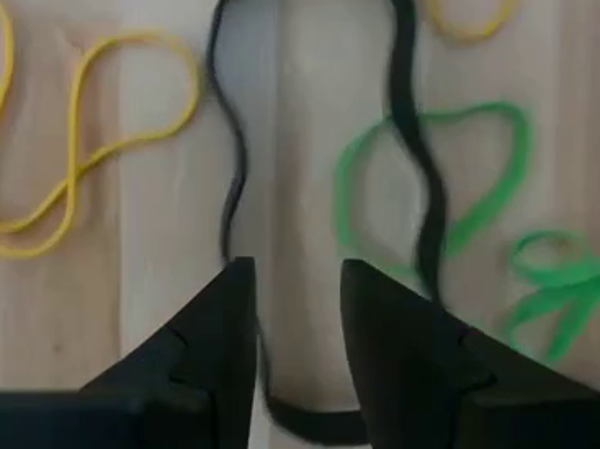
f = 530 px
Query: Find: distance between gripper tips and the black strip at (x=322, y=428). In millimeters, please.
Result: roughly 74mm
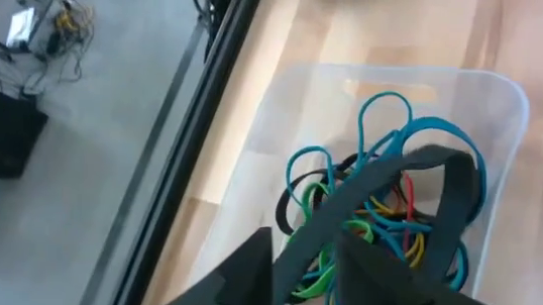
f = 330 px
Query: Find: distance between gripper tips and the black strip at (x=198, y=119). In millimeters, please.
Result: roughly 243mm
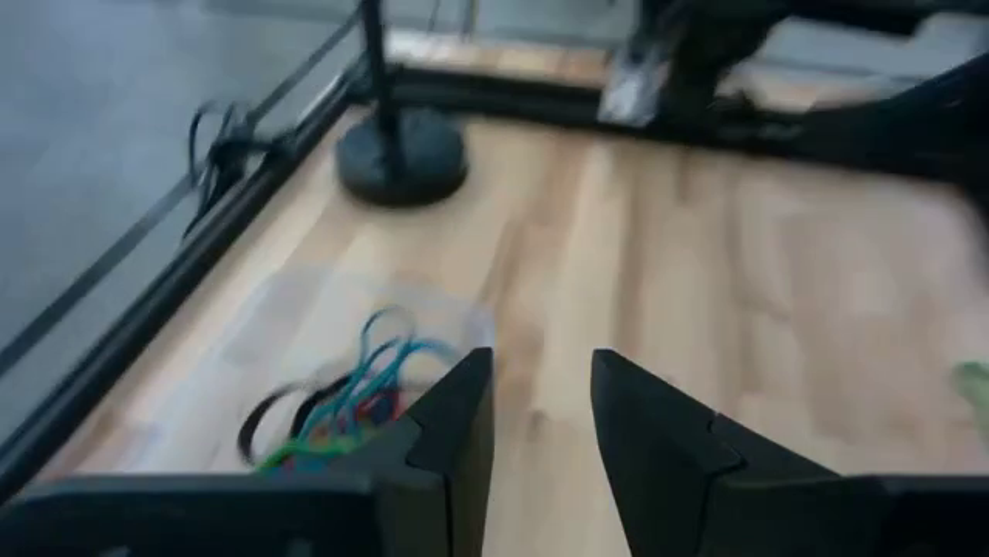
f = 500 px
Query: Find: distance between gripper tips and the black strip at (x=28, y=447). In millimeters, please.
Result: roughly 341mm
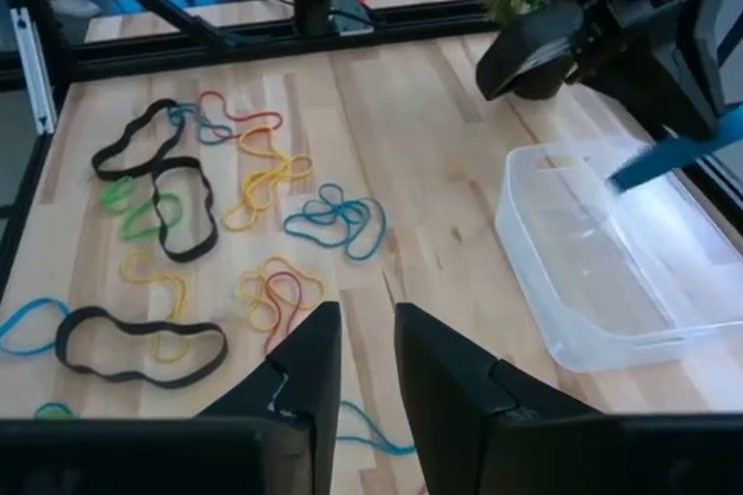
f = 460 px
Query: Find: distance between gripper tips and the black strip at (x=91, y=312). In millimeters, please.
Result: roughly 382mm
